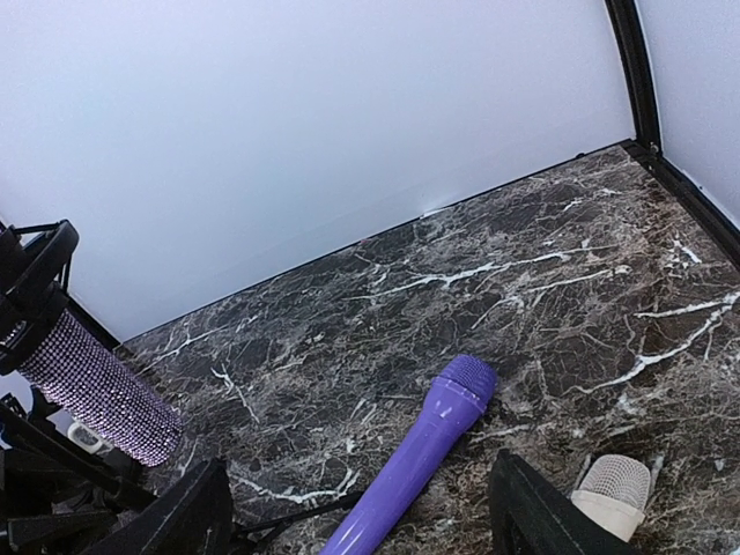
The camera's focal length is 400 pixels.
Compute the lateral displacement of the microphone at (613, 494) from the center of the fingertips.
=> Should be 5.5 in to the right.
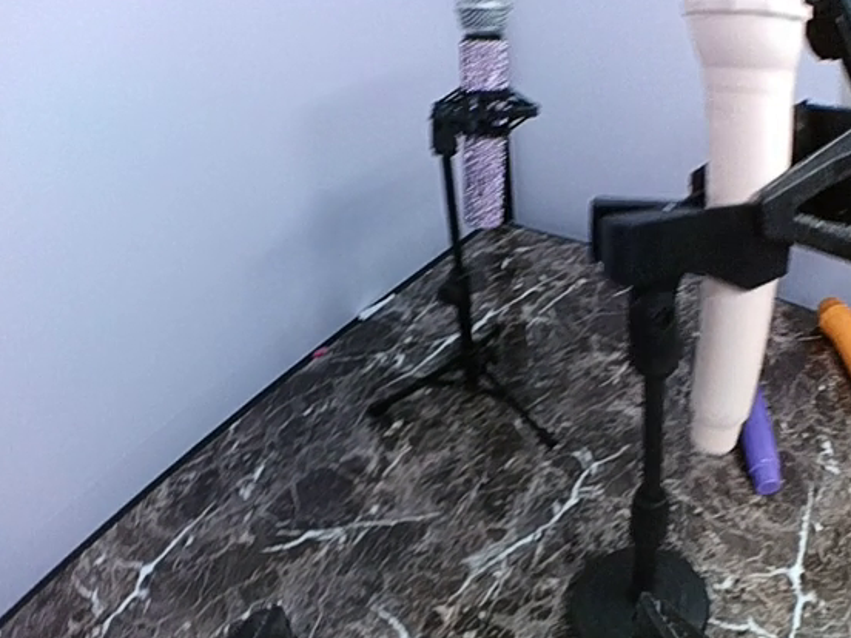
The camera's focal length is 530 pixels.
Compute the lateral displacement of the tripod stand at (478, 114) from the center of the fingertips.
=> Should be 0.8 in to the right.
